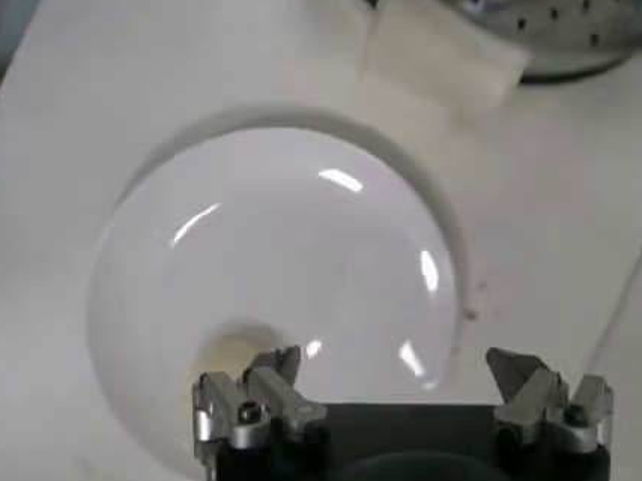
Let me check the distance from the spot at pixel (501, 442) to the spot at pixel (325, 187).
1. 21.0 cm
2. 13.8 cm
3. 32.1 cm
3
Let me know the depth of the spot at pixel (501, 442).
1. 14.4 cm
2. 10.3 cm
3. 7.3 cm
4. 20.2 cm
1
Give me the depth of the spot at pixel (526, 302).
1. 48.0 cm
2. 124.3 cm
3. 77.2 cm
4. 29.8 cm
1
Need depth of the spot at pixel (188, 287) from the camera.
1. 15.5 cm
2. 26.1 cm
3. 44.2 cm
3
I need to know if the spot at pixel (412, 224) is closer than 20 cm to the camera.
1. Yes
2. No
2
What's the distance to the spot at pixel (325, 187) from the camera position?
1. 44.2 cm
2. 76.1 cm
1
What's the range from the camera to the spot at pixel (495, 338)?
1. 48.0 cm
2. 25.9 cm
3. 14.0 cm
1
